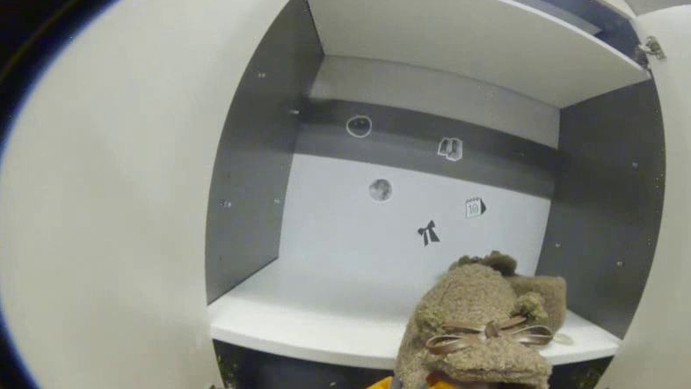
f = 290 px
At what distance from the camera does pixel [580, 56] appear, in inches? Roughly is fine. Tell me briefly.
The estimated depth of pixel [580, 56] from the camera is 11 inches.

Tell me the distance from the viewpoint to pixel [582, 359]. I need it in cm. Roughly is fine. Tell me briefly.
The camera is separated from pixel [582, 359] by 18 centimeters.

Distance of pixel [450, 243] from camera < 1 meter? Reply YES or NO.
YES

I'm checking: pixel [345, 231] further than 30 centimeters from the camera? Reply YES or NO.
YES

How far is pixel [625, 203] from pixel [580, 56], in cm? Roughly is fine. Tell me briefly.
A string stretched from pixel [625, 203] to pixel [580, 56] would measure 27 centimeters.

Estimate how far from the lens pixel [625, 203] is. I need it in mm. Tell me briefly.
Seen from the camera, pixel [625, 203] lies at a depth of 262 millimeters.

